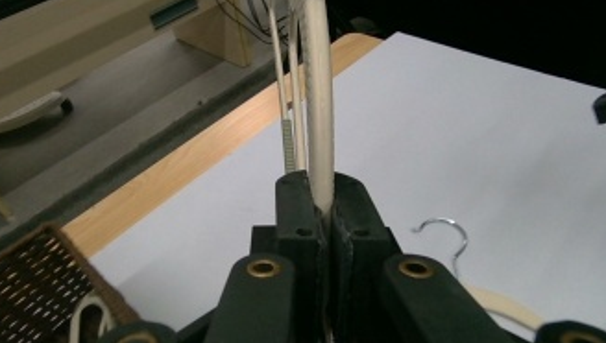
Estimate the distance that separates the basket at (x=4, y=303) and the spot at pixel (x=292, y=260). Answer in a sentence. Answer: It comes to 36.5 cm.
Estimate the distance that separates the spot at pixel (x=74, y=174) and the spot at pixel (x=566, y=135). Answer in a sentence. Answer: It comes to 153.9 cm.
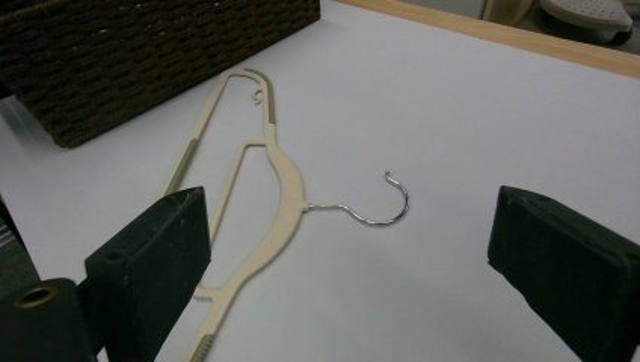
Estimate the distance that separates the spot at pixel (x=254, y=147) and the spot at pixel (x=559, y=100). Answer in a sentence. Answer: It comes to 29.5 cm.
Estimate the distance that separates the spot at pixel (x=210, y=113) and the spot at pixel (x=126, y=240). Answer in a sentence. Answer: It comes to 30.9 cm.
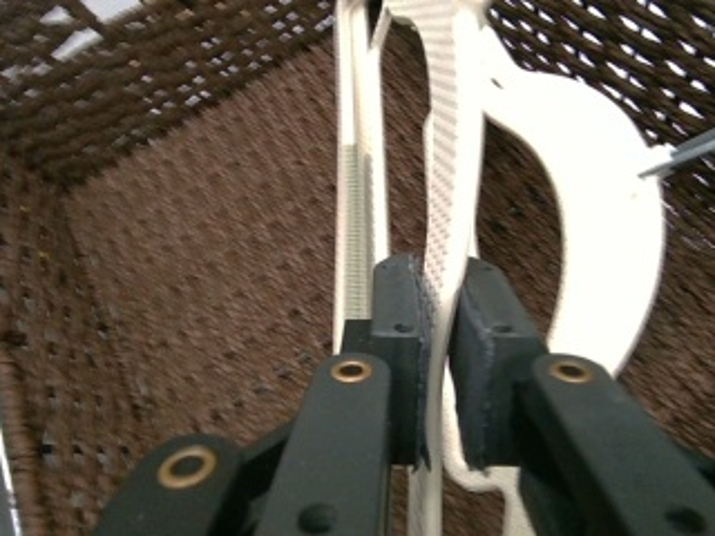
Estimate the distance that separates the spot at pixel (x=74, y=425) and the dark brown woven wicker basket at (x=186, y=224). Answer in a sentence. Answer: It comes to 11.9 cm.
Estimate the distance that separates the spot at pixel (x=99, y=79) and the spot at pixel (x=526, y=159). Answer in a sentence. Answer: It comes to 23.4 cm.
